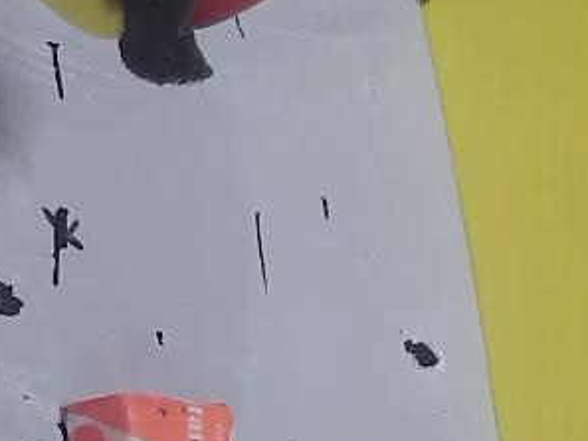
Along the camera's viewing axis, the yellow box @ (585, 285) is twenty-eight centimetres out.
The spot at pixel (214, 331) appears at a camera distance of seventeen centimetres.
The camera is separated from the spot at pixel (42, 44) by sixteen centimetres.
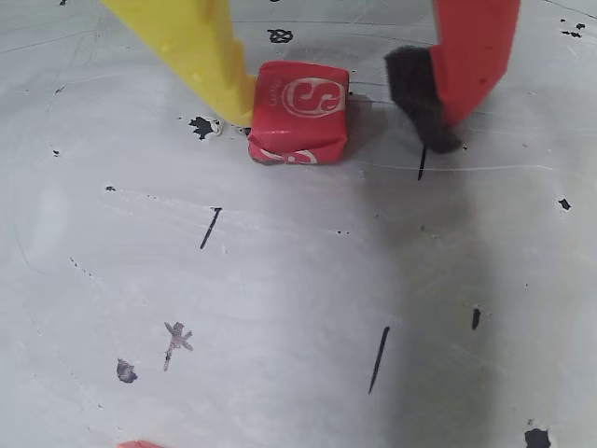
Along the camera's viewing axis, the spot at pixel (343, 430) is nine centimetres out.
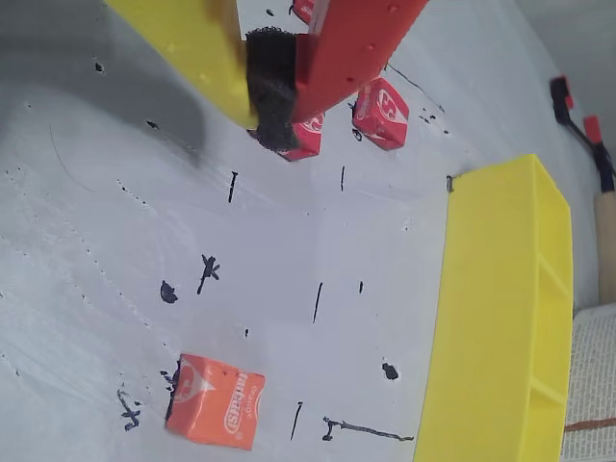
Along the camera's viewing axis, the box @ (491, 319) is twenty-seven centimetres out.
